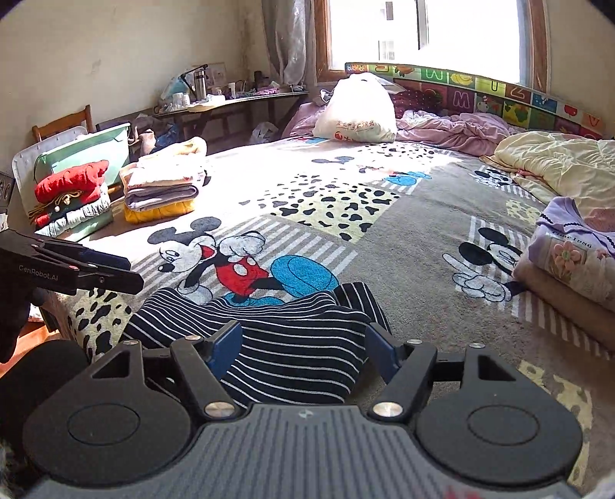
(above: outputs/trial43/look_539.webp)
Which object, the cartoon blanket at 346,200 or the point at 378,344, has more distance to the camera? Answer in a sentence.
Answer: From the camera's viewpoint, the farther of the cartoon blanket at 346,200 and the point at 378,344 is the cartoon blanket at 346,200.
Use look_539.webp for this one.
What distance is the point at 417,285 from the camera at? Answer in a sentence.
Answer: The point at 417,285 sits 0.381 m from the camera.
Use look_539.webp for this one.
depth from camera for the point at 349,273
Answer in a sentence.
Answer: The point at 349,273 appears at a camera distance of 0.406 m.
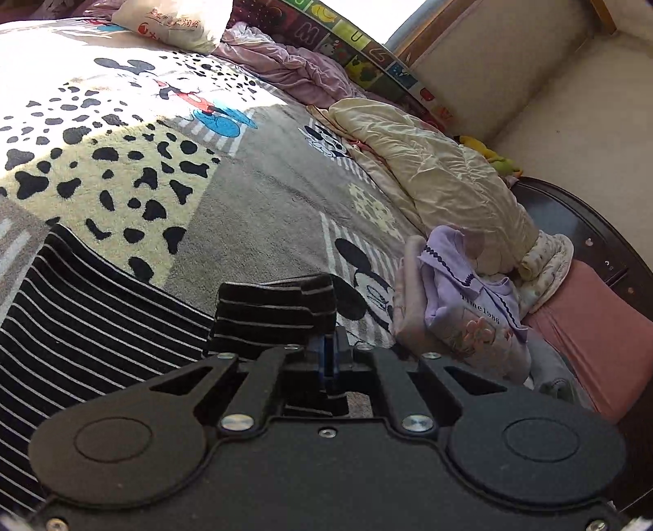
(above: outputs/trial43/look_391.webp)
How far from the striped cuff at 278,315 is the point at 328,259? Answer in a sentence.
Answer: Measured point to point, the point at 328,259 and the striped cuff at 278,315 are 0.266 m apart.
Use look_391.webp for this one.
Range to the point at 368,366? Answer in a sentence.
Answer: The z-distance from the camera to the point at 368,366 is 0.096 m.
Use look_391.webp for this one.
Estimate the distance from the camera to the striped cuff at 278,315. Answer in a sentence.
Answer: The photo places the striped cuff at 278,315 at a depth of 0.138 m.
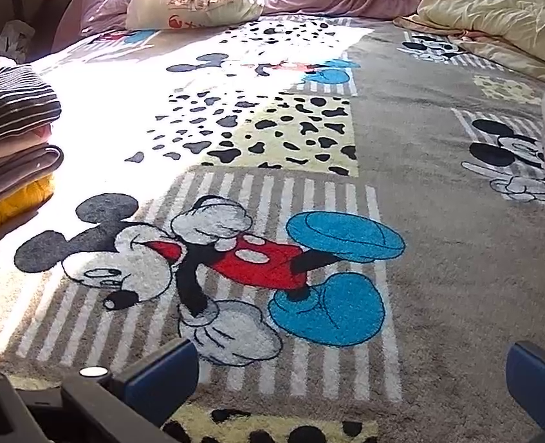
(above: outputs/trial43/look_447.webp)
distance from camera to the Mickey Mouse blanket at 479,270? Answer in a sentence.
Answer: Judging by eye, the Mickey Mouse blanket at 479,270 is 0.427 m from the camera.
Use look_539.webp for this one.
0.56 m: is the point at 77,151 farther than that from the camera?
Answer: Yes
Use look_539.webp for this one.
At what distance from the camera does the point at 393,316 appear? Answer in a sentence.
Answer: Relative to the camera, the point at 393,316 sits at a depth of 0.333 m.
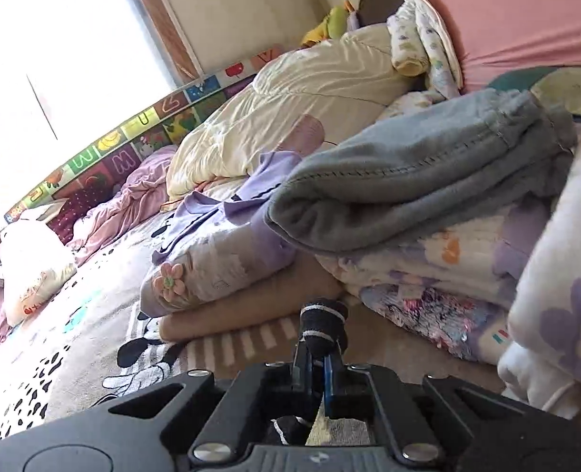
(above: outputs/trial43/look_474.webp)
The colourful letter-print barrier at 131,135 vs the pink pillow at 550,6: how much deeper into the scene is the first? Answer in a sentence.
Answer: Relative to the pink pillow at 550,6, the colourful letter-print barrier at 131,135 is further back by 1.179 m.
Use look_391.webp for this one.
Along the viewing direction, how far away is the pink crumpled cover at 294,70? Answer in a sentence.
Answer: The distance between the lens and the pink crumpled cover at 294,70 is 0.967 m.
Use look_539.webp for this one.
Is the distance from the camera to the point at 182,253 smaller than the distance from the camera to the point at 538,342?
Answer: No
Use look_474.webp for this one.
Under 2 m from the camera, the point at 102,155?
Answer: Yes
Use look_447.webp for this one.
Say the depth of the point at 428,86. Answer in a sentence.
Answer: Along the camera's viewing axis, the point at 428,86 is 0.846 m out.
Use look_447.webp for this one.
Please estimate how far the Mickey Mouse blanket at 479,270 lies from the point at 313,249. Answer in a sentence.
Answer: A string stretched from the Mickey Mouse blanket at 479,270 to the point at 313,249 would measure 0.162 m.
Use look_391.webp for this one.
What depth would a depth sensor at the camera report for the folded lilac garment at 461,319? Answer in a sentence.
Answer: The z-distance from the camera to the folded lilac garment at 461,319 is 0.338 m.
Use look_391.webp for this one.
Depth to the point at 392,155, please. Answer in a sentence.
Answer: The distance between the lens and the point at 392,155 is 0.833 m.
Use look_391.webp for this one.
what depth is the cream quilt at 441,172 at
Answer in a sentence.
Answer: The distance from the camera to the cream quilt at 441,172 is 0.771 m.
